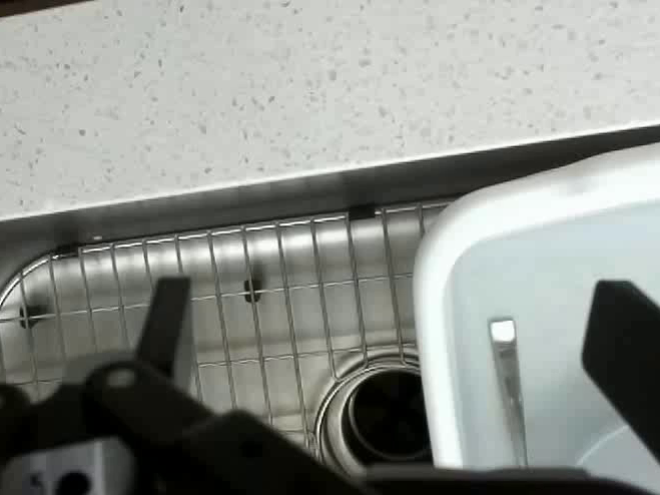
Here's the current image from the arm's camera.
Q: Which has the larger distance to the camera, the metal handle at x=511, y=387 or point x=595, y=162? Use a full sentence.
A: Checking the metal handle at x=511, y=387 against point x=595, y=162, the farther from the camera turns out to be the metal handle at x=511, y=387.
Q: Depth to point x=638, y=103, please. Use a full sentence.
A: From the lens, point x=638, y=103 is about 0.335 metres away.
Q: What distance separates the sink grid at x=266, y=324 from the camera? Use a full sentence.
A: The distance between the lens and the sink grid at x=266, y=324 is 0.577 metres.
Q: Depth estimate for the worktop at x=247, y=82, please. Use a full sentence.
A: From the viewpoint of this photo, the worktop at x=247, y=82 is 0.344 metres away.
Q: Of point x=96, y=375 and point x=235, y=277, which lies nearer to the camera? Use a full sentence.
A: Comparing point x=96, y=375 and point x=235, y=277, the smaller distance from the camera belongs to point x=96, y=375.
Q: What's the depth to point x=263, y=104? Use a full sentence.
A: Along the camera's viewing axis, point x=263, y=104 is 0.345 metres out.
